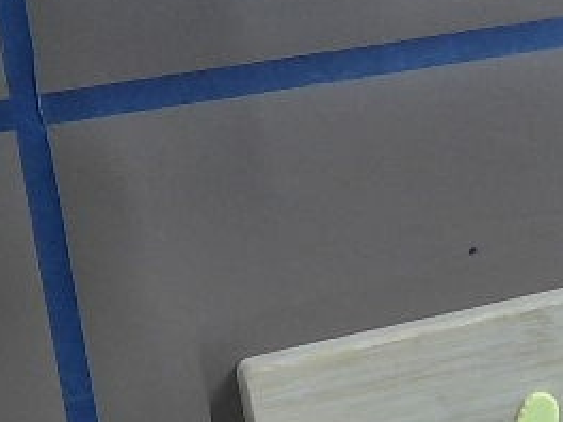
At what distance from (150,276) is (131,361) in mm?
28

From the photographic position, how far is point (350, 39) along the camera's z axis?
1.078 feet

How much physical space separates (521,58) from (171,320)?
144 mm

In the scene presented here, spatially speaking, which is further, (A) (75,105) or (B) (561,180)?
(B) (561,180)

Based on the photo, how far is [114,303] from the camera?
1.039 ft

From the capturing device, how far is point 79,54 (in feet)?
1.033

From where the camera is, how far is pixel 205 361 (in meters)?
0.321

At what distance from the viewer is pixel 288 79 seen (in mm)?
325

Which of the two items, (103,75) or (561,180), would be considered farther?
(561,180)

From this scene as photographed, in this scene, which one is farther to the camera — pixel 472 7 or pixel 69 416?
pixel 472 7

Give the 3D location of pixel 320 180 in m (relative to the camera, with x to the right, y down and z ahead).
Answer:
(0.013, -0.010, 0.327)

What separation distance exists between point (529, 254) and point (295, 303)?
0.081 meters

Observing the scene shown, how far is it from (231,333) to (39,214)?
0.239 ft

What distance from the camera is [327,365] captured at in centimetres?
31.6

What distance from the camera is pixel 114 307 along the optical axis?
317 millimetres

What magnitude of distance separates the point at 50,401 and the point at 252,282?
0.076m

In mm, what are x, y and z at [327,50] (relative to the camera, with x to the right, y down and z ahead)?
(15, -52, 327)

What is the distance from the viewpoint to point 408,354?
31.9cm

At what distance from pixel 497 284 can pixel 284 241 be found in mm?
74

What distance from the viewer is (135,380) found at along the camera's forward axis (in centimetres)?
31.8

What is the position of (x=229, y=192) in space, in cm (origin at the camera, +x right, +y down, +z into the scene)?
(-1.7, -0.6, 32.2)
